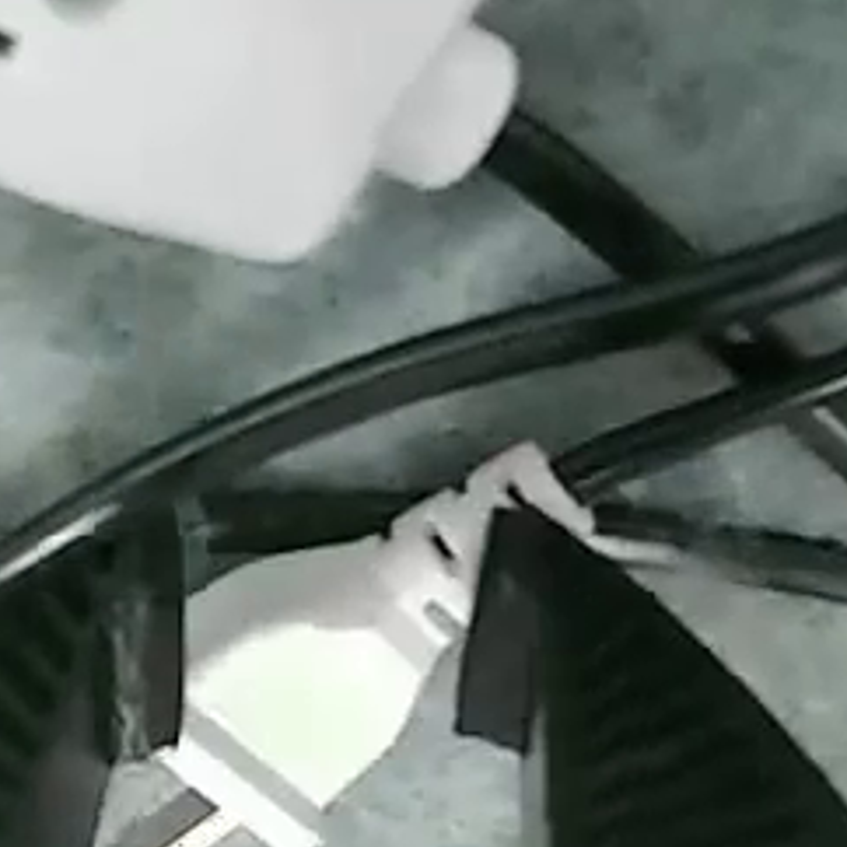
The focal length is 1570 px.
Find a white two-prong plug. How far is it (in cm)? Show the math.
Pixel: (313, 645)
Edge pixels: (225, 581), (397, 735)
Span in pixels = √((397 − 225)² + (735 − 581)²) = 231 px
Actual span ≈ 2.0 cm
Distance = focal length × actual span / span in pixels = 1570 × 2.0 / 231 = 13.6 cm
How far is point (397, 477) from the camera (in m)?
0.126
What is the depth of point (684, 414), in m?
0.121
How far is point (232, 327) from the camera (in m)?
0.121
